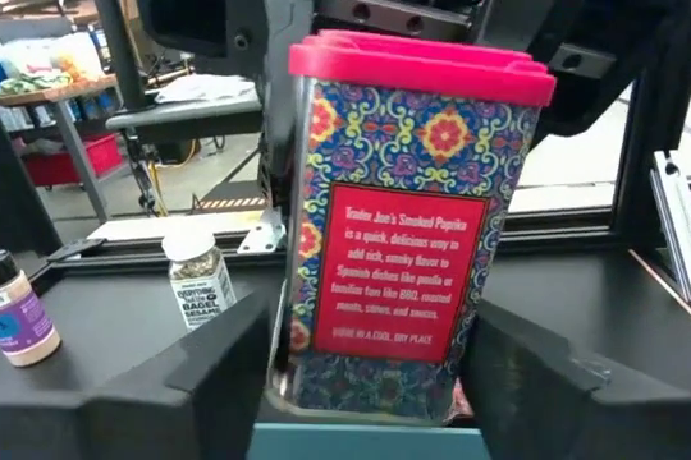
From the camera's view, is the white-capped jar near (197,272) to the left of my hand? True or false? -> True
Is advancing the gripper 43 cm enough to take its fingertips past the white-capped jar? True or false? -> True
